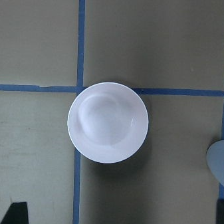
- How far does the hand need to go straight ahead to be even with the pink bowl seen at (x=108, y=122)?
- 33.5 cm
